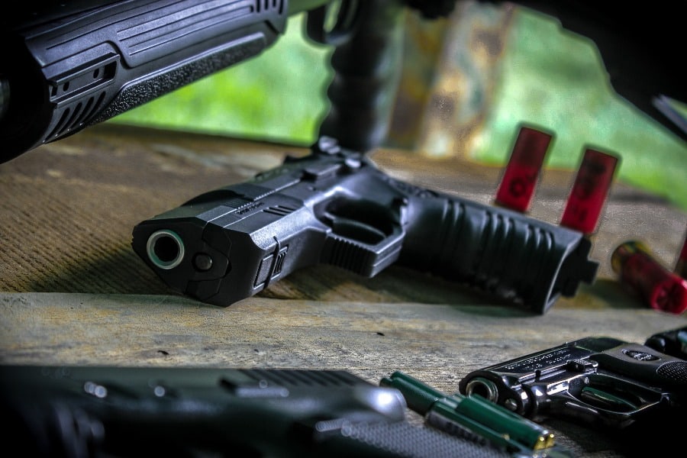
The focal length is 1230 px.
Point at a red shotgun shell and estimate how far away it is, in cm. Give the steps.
Position in the image: (523, 169)
Edges: (509, 208), (537, 129)
Size in the image = sqrt((537 - 509)**2 + (208 - 129)**2) = 84 px
True size ~ 5.2 cm
Depth = focal length * true size / size in the image = 1230 * 5.2 / 84 = 76.1 cm
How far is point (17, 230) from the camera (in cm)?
58.1
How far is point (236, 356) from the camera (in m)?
0.51
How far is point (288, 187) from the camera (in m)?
0.59
